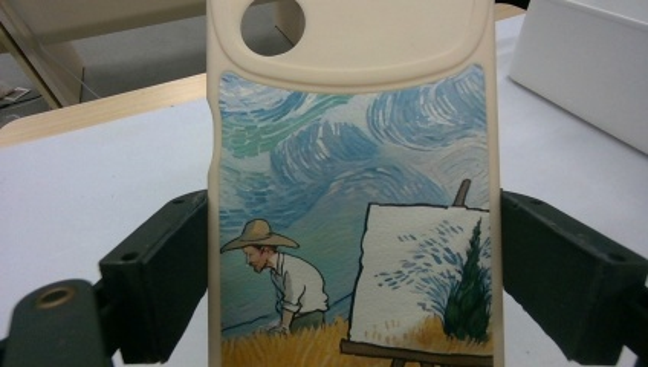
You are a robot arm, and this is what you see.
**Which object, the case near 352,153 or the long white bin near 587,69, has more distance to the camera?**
That's the long white bin.

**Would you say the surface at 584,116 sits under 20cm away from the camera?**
No

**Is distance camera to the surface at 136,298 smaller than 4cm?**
No

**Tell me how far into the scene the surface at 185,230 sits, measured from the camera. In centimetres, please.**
Depth: 7.3cm.

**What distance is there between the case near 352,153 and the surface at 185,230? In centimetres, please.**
Straight line: 4.1cm.

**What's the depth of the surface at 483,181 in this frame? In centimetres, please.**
About 8.0cm from the camera.

